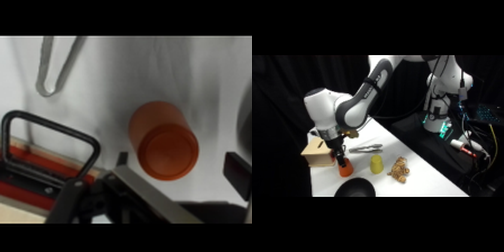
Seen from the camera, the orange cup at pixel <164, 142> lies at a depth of 16.2 centimeters.
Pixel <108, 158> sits 25.3 centimeters from the camera.
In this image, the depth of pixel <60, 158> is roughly 24.7 centimeters.
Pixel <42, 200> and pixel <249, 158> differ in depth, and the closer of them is pixel <42, 200>.
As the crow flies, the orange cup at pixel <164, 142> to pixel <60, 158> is 15.2 centimeters.
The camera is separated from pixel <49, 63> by 22.8 centimeters.
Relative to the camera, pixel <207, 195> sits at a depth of 26.2 centimeters.
